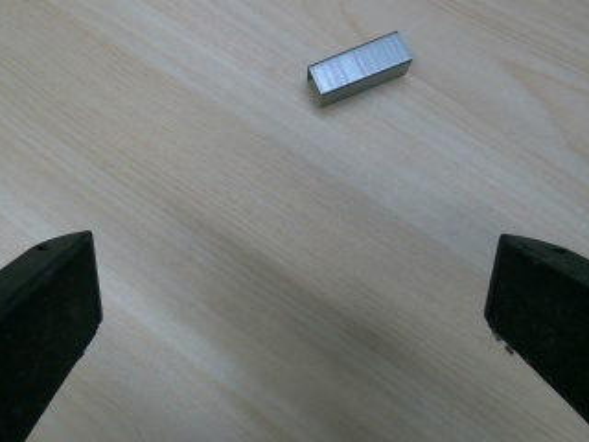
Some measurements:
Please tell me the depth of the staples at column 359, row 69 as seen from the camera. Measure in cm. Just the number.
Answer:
14.0
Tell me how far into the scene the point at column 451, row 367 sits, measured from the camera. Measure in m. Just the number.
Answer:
0.134
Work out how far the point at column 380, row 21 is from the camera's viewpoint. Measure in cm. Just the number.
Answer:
15.6
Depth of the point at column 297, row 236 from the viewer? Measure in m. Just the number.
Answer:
0.141
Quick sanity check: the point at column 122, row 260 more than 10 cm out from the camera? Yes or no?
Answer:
yes
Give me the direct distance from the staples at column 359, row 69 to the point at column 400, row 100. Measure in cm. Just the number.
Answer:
2.1
